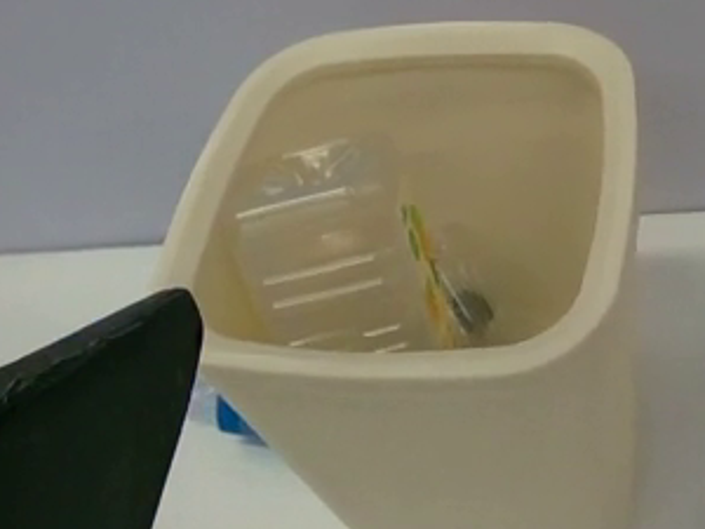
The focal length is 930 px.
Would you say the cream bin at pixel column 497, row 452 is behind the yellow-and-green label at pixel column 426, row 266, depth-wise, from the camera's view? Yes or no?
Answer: No.
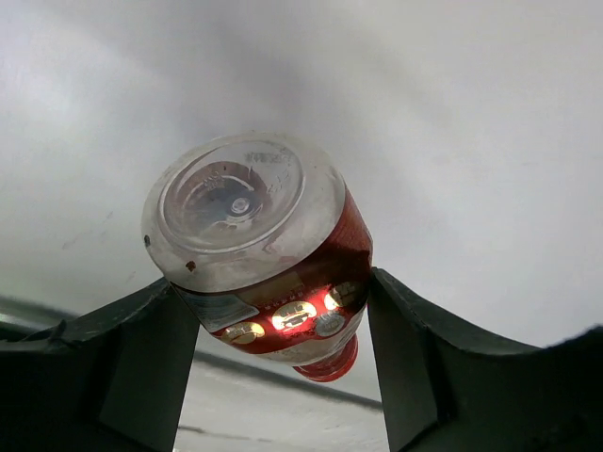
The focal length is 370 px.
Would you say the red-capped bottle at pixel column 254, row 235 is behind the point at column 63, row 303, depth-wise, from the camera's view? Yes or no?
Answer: No.
